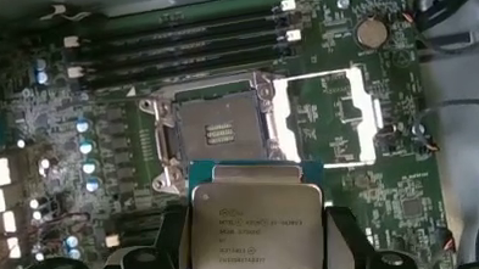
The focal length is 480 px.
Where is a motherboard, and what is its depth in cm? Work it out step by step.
Position in the image: (296, 73)
Endpoints: (26, 161), (415, 124)
Span in the image = √((415 - 26)² + (161 - 124)²) = 391 px
Real span ≈ 27.0 cm
Depth = focal length × real span / span in the image = 480 × 27.0 / 391 = 33.1 cm
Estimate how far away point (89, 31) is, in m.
0.33
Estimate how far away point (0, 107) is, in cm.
33.7
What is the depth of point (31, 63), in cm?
33.8
